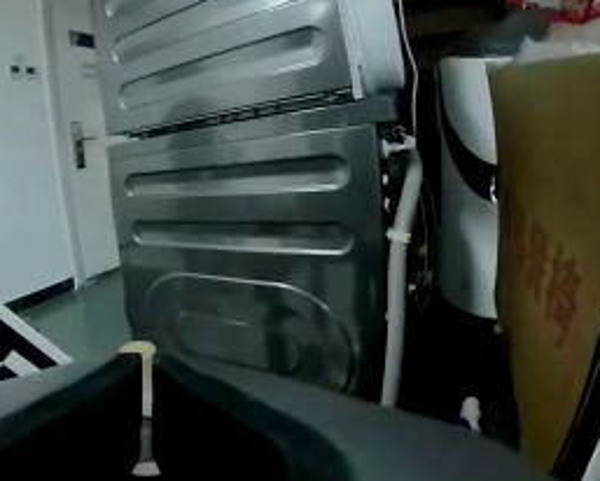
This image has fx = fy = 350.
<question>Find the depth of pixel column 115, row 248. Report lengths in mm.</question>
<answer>2336</answer>
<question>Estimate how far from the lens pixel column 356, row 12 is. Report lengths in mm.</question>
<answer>451</answer>
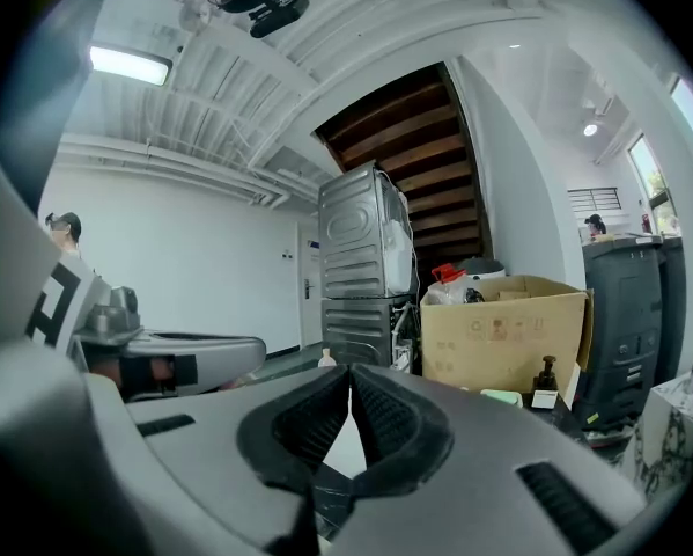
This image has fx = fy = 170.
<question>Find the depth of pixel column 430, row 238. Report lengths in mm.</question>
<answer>2116</answer>
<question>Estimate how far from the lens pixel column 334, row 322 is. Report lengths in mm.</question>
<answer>1085</answer>
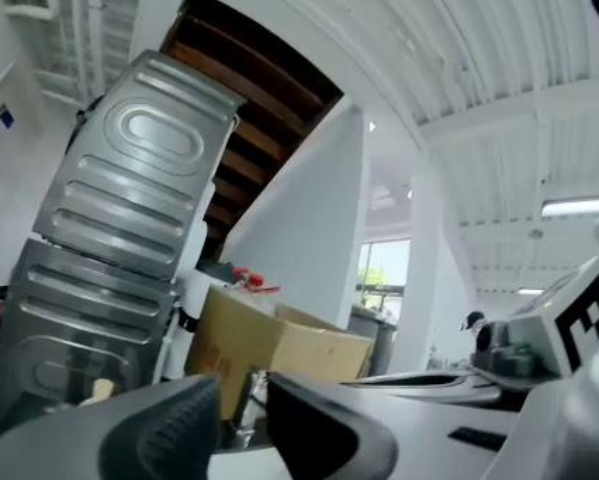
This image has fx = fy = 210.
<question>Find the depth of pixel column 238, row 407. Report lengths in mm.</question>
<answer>398</answer>
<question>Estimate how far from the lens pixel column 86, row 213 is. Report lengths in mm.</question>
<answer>408</answer>
